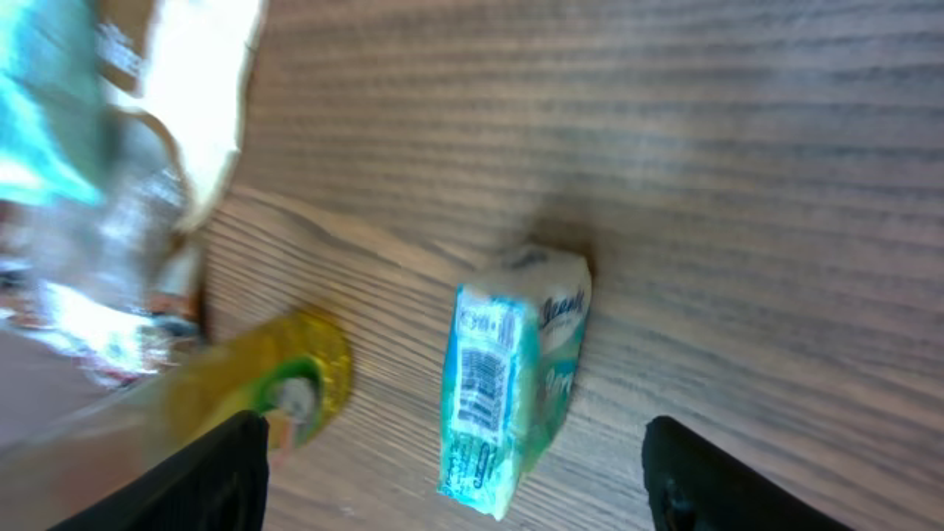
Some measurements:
<question>Please tell me how far I should go up or down in the gripper's own frame to center on the small green packet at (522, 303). Tell me briefly.</question>
<answer>1.0cm up in the wrist view.</answer>
<question>Must the end effector translate rightward to align with the small green packet? (Y/N)</question>
<answer>Y</answer>
<question>Question for the scene: gripper goes 2cm ahead in its facing direction — is the small green packet still beyond it? (Y/N)</question>
<answer>Y</answer>
